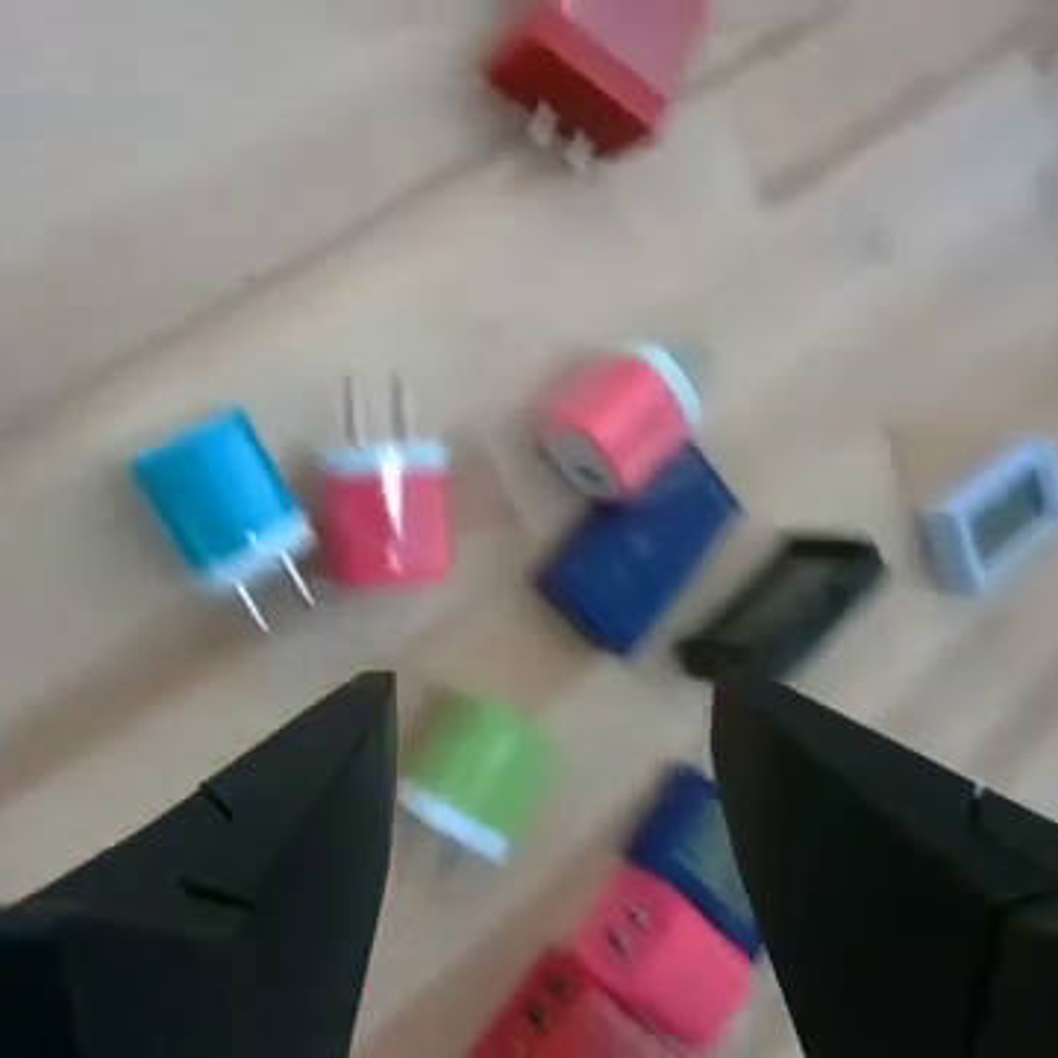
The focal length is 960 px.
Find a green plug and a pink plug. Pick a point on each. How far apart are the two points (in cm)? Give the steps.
Green plug: pixel (474, 768), depth ≈ 23.7 cm
Pink plug: pixel (615, 418), depth ≈ 25.2 cm
Offset in the image plane ≈ 9.6 cm
Depth offset = 25.2 − 23.7 = 1.5 cm
Straight-line distance = √(offset in the image plane² + depth offset²) = √(9.6² + 1.5²) = 9.7 cm
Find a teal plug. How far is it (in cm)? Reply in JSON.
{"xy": [218, 498], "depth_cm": 20.3}
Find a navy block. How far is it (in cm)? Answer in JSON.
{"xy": [642, 551], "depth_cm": 26.7}
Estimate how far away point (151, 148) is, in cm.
21.8
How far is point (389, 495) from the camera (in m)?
0.221
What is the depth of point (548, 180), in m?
0.267
